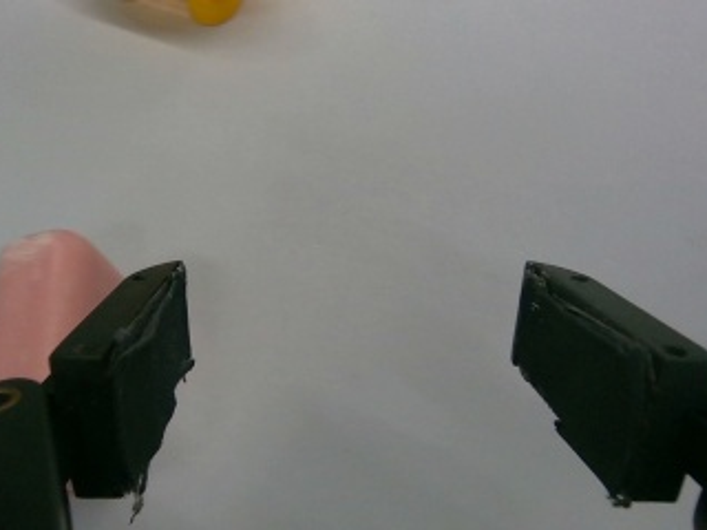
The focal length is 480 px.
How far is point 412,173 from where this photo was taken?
0.739 feet

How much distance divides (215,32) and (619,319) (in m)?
0.269

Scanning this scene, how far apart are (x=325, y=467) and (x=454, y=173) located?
0.139 m

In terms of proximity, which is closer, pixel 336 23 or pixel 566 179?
pixel 566 179

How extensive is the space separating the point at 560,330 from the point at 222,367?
0.131 metres

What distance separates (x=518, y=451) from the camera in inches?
6.72

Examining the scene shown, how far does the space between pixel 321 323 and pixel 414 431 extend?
0.053m

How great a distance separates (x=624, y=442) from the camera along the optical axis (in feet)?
0.238

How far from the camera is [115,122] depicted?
0.781 feet

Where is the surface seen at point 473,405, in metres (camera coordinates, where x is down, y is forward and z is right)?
(0.051, 0.177, 0.043)

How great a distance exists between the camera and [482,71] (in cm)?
25.7

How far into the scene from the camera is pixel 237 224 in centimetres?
21.1

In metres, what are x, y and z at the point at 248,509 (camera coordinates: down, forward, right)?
(0.083, 0.159, -0.036)

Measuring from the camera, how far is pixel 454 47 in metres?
0.265

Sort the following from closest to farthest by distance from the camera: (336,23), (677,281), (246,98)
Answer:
(677,281)
(246,98)
(336,23)

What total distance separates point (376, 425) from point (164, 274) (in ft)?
0.365

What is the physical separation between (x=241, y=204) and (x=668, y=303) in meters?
0.179

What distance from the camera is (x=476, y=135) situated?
0.236 meters

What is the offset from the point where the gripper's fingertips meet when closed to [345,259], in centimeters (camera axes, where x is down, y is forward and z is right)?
(-0.9, 9.1, -0.2)

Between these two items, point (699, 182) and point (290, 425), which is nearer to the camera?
point (290, 425)

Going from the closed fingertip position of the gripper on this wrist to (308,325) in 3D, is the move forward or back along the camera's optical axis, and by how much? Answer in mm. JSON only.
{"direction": "forward", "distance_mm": 77}

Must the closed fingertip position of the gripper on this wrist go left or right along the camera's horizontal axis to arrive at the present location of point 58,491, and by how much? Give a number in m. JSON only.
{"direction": "left", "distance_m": 0.030}

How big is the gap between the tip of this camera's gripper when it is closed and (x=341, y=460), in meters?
0.083

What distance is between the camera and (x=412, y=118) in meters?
0.241

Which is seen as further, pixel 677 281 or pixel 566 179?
pixel 566 179

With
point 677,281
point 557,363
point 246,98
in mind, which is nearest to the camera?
point 557,363

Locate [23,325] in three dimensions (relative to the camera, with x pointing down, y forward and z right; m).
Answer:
(0.018, 0.131, -0.096)
